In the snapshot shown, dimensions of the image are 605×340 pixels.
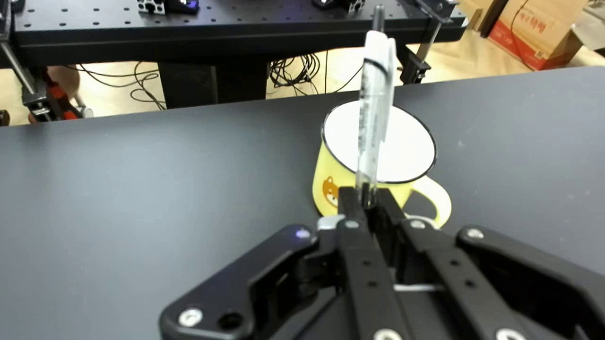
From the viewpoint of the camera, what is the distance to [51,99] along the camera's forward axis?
38.0cm

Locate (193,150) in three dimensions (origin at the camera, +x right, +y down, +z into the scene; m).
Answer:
(-0.115, -0.022, 0.357)

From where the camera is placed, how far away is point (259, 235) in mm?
304

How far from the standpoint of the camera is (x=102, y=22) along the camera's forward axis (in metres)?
0.365

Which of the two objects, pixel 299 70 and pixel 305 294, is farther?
pixel 299 70

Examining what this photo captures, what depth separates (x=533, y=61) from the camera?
2.109 meters

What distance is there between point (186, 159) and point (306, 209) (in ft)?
0.431

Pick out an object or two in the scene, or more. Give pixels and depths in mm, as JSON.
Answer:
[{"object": "pen", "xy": [371, 108], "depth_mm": 151}, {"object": "table", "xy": [165, 189], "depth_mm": 322}]

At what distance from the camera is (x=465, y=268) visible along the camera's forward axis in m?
0.095

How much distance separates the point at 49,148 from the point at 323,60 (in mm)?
1429

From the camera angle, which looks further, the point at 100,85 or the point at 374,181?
the point at 100,85

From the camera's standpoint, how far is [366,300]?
0.081 meters

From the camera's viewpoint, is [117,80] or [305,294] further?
[117,80]

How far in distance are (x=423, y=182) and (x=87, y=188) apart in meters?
0.290

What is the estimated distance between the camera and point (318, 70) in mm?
1564

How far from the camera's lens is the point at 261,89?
0.554 meters

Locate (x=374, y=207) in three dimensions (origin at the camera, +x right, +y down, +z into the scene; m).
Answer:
(0.033, 0.017, 0.166)

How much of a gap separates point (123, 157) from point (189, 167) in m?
0.064
